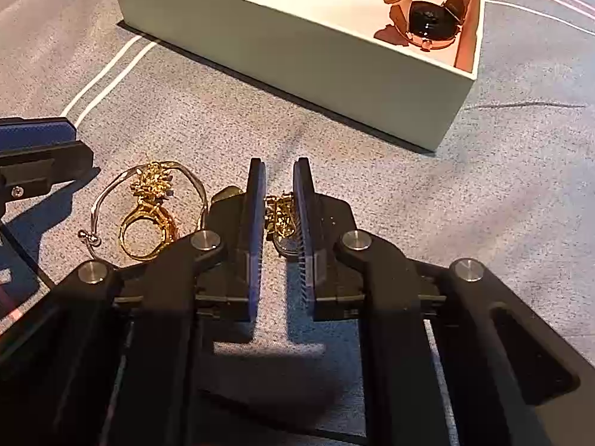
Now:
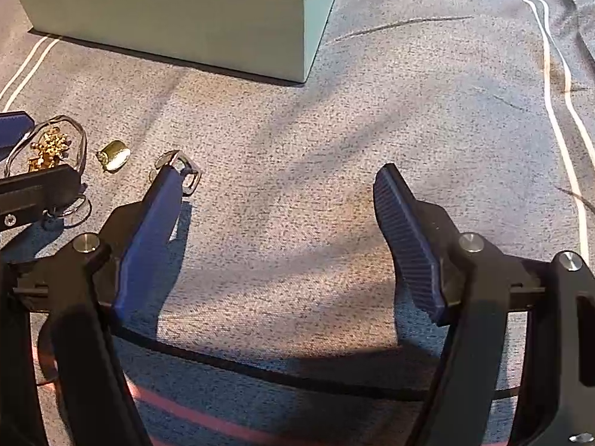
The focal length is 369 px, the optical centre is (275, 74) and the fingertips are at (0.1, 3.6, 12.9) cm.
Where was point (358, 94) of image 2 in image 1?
[489, 176]
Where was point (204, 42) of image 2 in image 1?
[336, 89]
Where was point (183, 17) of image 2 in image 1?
[315, 58]
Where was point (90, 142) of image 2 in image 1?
[199, 181]
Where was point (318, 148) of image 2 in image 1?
[451, 229]
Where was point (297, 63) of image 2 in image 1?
[435, 133]
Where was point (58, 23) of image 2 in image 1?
[157, 24]
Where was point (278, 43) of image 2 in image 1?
[421, 110]
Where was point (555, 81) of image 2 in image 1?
out of view
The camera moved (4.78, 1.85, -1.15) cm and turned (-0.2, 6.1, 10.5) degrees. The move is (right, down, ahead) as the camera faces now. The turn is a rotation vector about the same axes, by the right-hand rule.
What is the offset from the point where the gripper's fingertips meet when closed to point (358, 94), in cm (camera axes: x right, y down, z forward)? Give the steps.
In image 1: (489, 176)
Lens distortion: too large to triangulate
Depth ~ 15.8 cm
Right of the camera = (x - centre x) * depth / focal length = (358 - 275) * 15.8 / 369 = 3.6 cm
Down from the camera = (y - centre y) * depth / focal length = (94 - 74) * 15.8 / 369 = 0.9 cm
Offset = (right, down, depth) - fingertips = (3.6, 0.9, 15.8) - (0.1, 3.6, 12.9) = (3.5, -2.7, 2.9) cm
Between the fingers? no
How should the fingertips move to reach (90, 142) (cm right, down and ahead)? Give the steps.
In image 1: (199, 181)
Lens distortion: too large to triangulate
Depth ~ 15.3 cm
Right of the camera ~ -8.5 cm
Down from the camera ~ 3.1 cm
Offset = (right, down, depth) - fingertips = (-8.5, 3.1, 15.3) - (0.1, 3.6, 12.9) = (-8.6, -0.5, 2.4) cm
Between the fingers? no
